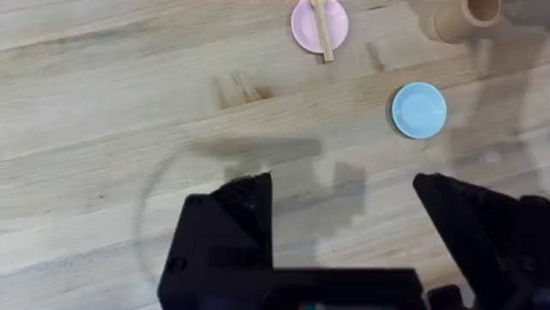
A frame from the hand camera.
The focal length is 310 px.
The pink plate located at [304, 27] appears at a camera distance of 43.0 cm.
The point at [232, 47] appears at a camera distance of 42.4 cm.
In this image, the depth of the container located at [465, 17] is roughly 39.9 cm.
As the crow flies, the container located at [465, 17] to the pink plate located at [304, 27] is 20.4 cm.
